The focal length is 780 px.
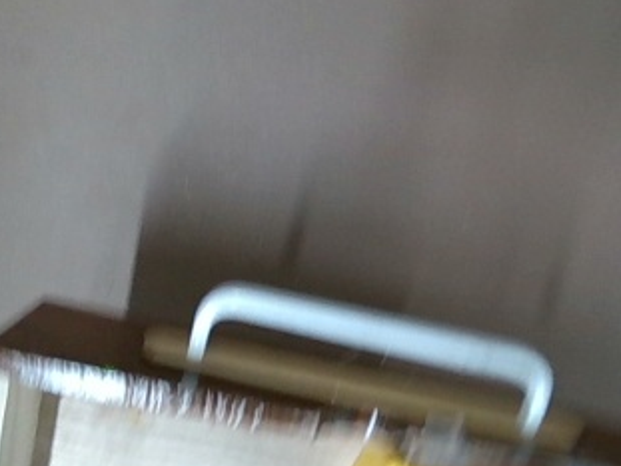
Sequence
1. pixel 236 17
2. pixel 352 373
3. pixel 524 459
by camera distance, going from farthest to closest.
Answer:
pixel 236 17
pixel 352 373
pixel 524 459

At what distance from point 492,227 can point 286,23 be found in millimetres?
178

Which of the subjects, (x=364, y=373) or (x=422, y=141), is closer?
(x=364, y=373)

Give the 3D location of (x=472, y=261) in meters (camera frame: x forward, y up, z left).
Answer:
(0.493, -0.018, -0.104)

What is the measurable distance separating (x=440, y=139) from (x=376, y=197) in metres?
0.053

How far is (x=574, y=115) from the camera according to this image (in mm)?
469

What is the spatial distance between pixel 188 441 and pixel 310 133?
196 mm

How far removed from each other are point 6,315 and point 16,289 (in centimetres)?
2.0

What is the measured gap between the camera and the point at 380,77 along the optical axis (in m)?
0.468

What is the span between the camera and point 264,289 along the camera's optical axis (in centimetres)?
50.2

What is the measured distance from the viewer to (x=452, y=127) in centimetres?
47.3

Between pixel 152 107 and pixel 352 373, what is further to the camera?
pixel 152 107

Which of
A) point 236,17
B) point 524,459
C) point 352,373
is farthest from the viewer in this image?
point 236,17

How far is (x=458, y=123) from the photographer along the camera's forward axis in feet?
1.549

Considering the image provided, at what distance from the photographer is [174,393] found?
1.055 ft

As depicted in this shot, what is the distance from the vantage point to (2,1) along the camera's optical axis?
0.466 m

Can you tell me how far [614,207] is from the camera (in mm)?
481

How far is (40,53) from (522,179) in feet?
0.994

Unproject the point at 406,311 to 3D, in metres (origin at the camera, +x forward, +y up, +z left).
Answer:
(0.502, -0.051, -0.063)

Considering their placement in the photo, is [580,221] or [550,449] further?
[580,221]

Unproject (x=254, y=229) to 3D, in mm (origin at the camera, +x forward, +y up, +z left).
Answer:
(493, 2, 35)

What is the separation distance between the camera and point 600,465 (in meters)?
0.352

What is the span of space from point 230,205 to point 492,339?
19.2 cm
